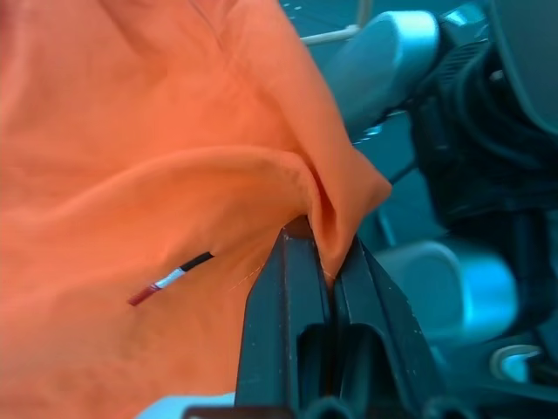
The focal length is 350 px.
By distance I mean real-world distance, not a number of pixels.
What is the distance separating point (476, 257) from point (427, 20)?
0.641ft

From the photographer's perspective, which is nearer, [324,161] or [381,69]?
[324,161]

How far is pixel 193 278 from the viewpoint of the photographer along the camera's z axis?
0.376 feet

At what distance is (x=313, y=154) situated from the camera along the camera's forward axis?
0.08 metres

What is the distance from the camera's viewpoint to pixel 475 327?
236 millimetres

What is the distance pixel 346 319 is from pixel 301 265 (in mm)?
14

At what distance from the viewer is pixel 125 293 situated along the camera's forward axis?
120 millimetres

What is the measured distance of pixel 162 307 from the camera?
4.72 inches

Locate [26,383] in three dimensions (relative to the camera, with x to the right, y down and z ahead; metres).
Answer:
(-0.103, 0.072, 0.137)

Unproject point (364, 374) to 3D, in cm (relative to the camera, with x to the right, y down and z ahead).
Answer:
(1.6, 3.1, 6.4)

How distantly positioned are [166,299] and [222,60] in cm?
8.5

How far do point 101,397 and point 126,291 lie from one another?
5.0 cm

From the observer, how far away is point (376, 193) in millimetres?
79

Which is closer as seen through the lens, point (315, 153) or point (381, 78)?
point (315, 153)

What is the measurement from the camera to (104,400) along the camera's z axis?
0.437 ft

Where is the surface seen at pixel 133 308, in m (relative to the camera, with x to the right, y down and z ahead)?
(-0.053, 0.036, 0.122)

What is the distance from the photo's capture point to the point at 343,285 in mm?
69

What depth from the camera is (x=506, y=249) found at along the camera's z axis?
0.801 ft

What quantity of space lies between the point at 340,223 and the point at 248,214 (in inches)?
1.30

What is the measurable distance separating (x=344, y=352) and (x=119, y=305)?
9.0 centimetres

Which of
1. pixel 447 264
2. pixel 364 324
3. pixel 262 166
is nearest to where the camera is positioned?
pixel 364 324

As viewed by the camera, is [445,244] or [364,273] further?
[445,244]

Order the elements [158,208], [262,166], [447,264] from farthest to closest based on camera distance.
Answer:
[447,264]
[158,208]
[262,166]
